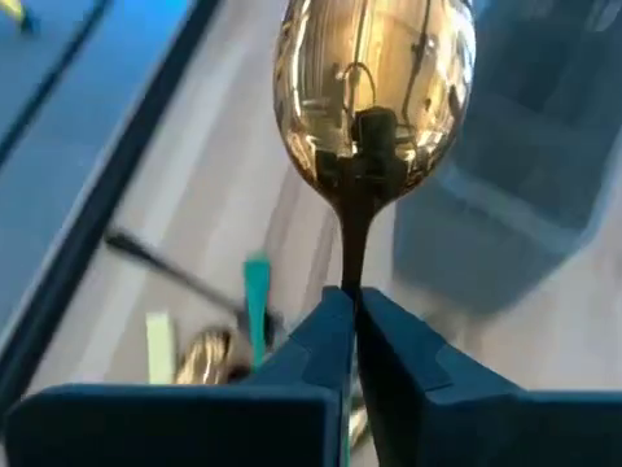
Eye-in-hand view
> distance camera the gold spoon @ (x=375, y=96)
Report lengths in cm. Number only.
8.9
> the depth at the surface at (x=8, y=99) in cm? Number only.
161.0
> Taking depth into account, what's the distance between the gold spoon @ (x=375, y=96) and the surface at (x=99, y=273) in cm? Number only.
33.7
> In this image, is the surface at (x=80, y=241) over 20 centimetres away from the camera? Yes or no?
Yes.
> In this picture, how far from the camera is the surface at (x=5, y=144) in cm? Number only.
150.1
